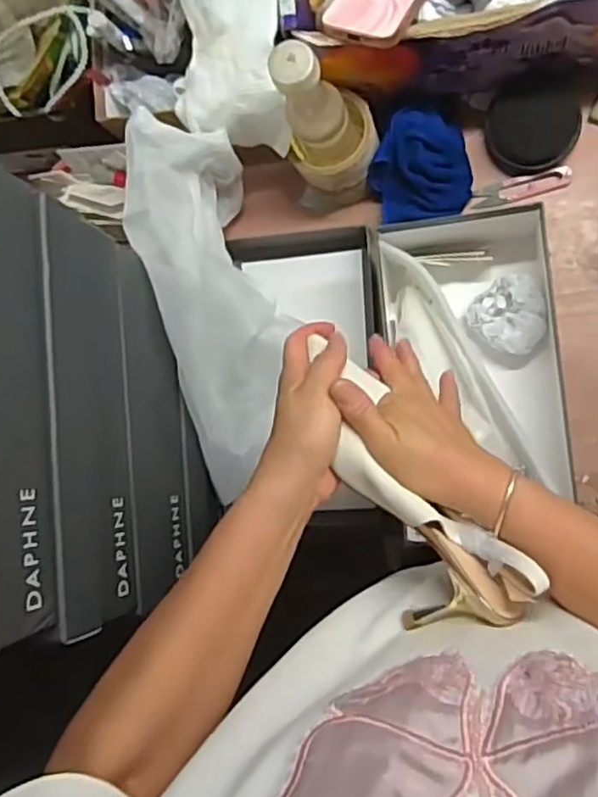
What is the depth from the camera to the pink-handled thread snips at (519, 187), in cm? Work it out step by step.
Edge pixels: (470, 200), (572, 176)
Physical size across the line of sight ≈ 10.9 cm
Size in pixels = √((572 − 470)² + (200 − 176)²) = 105 px
Focal length ≈ 660 px
Depth = focal length × physical size / size in pixels = 660 × 10.9 / 105 = 68.5 cm
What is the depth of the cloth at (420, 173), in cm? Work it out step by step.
Edge pixels: (418, 107), (418, 220)
Physical size across the line of sight ≈ 11.4 cm
Size in pixels = 220 − 107 = 113 px
Depth = focal length × physical size / size in pixels = 660 × 11.4 / 113 = 66.6 cm
